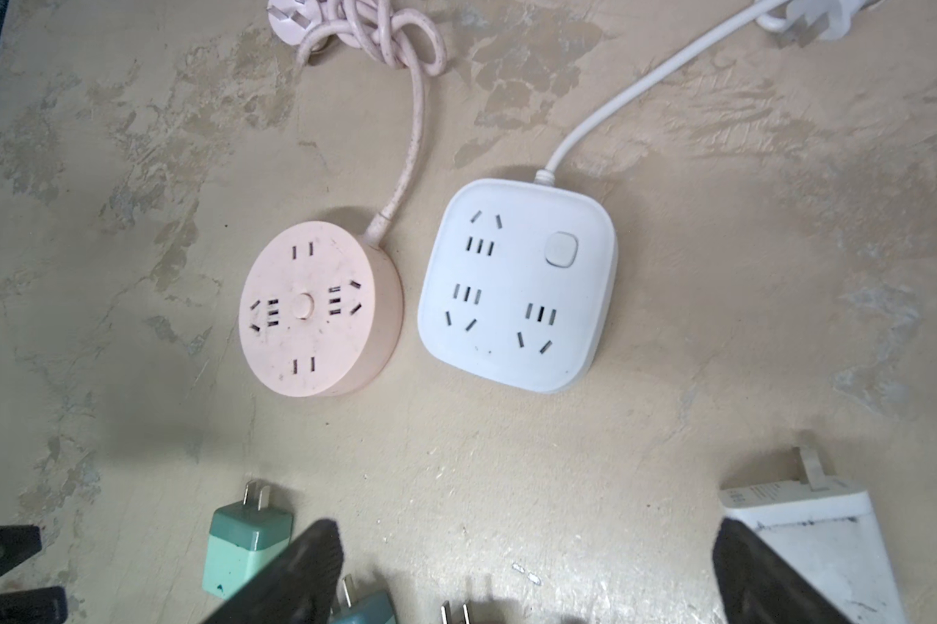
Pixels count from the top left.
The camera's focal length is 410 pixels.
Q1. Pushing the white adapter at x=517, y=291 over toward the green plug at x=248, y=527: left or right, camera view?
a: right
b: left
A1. b

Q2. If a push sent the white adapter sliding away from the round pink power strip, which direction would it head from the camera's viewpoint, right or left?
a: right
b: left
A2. a

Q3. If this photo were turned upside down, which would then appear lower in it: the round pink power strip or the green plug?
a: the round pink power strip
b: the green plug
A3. a

